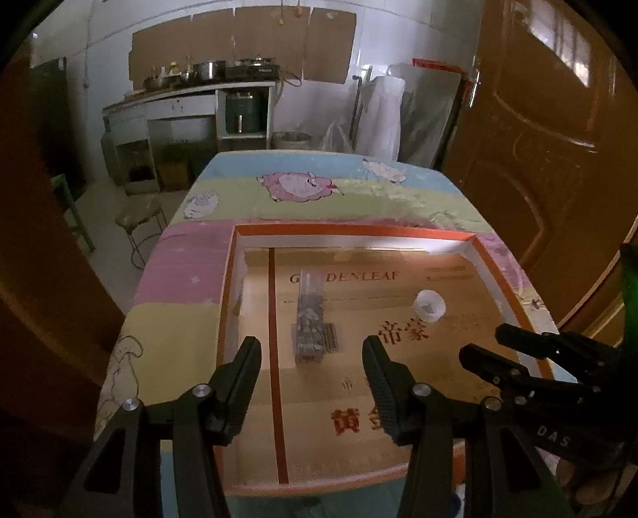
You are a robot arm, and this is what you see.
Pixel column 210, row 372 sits 16.0 cm from the camera.
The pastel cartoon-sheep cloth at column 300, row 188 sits 37.8 cm from the camera.
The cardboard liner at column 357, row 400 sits 16.0 cm from the camera.
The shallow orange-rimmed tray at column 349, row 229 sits 26.2 cm from the camera.
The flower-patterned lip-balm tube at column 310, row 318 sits 18.1 cm from the camera.
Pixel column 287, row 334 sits 19.2 cm from the camera.
